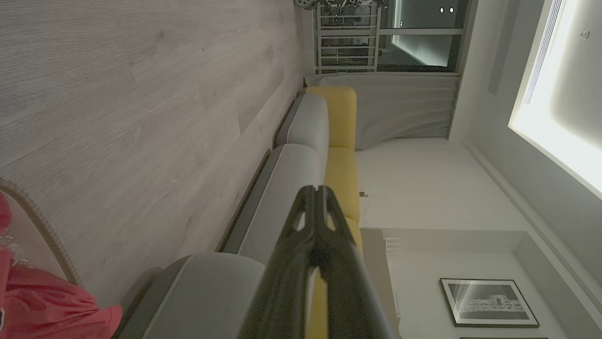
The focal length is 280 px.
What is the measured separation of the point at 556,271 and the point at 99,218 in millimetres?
2943

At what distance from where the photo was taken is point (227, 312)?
0.617m

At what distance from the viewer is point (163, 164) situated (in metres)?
0.830

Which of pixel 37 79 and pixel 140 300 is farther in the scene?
pixel 140 300

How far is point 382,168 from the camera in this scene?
11.039 ft

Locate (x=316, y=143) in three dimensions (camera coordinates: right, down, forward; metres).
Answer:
(0.110, -0.190, 2.012)

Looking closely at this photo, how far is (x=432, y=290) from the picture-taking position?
7.434ft

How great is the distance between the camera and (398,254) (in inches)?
102.47

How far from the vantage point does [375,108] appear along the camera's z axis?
12.171 ft

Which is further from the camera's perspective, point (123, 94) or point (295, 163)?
point (295, 163)

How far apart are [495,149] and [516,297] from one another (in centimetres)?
194.5

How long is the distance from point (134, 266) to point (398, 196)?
101.77 inches

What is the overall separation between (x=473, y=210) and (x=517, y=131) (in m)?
1.138

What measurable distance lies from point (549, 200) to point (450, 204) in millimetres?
949

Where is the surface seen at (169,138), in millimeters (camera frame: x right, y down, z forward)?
(-386, -94, 853)

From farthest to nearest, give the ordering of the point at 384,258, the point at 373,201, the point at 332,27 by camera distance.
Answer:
the point at 332,27 → the point at 373,201 → the point at 384,258

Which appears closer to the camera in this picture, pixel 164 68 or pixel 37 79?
pixel 37 79

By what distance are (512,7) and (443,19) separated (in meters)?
0.807

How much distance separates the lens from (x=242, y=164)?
4.760 ft

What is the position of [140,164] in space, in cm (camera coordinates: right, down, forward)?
(-40.6, -1.5, 73.6)

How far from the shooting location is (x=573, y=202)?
7.435 feet

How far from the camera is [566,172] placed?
236.4 cm

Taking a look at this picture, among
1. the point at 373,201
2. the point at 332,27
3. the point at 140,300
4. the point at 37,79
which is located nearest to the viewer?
the point at 37,79
